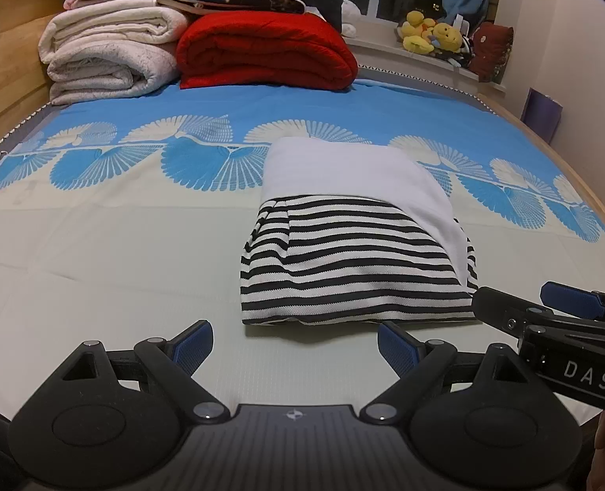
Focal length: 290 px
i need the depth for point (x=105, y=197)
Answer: 40.1cm
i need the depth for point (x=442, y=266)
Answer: 29.8cm
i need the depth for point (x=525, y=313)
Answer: 10.4cm
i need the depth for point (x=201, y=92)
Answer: 77.1cm
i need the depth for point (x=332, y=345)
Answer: 26.7cm
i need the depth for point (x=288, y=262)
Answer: 27.7cm
